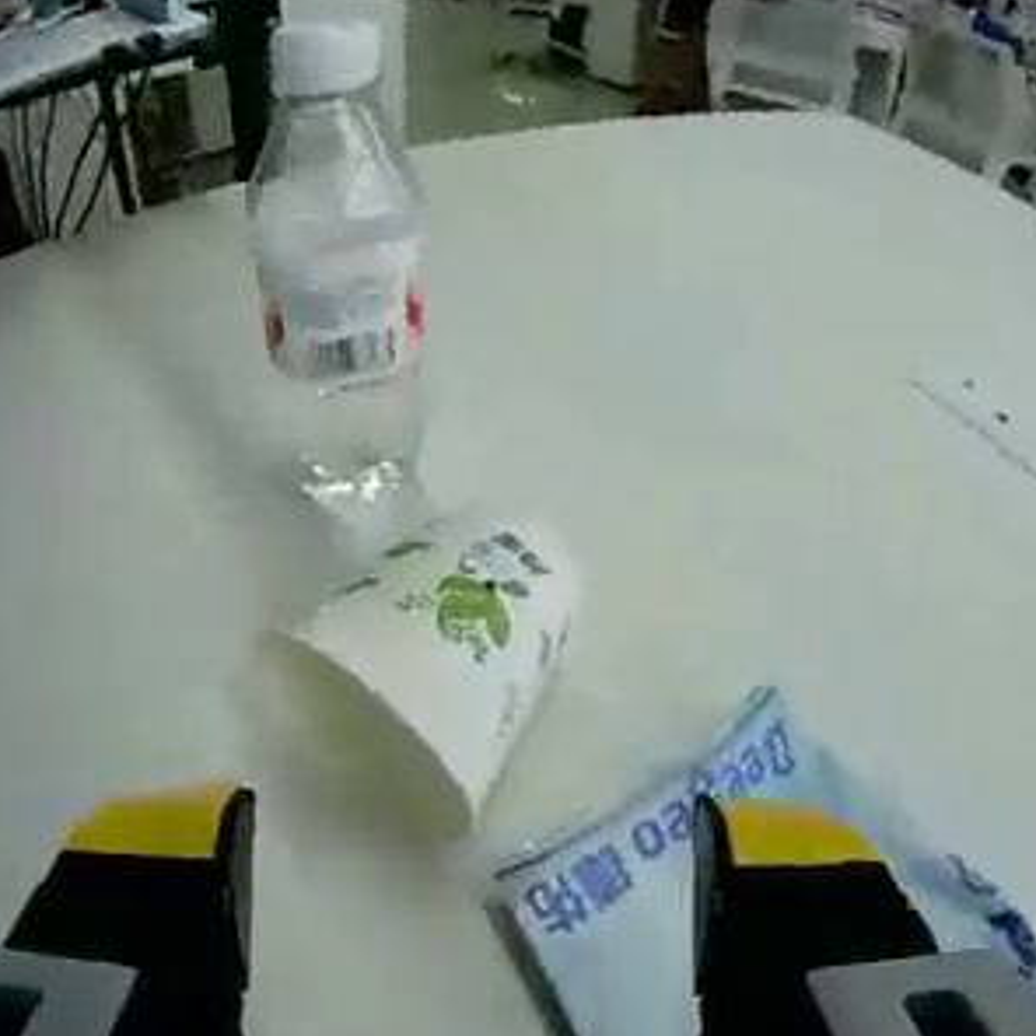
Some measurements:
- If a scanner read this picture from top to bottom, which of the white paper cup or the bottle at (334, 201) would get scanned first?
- The bottle.
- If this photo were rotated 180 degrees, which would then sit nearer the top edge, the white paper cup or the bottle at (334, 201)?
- The white paper cup.
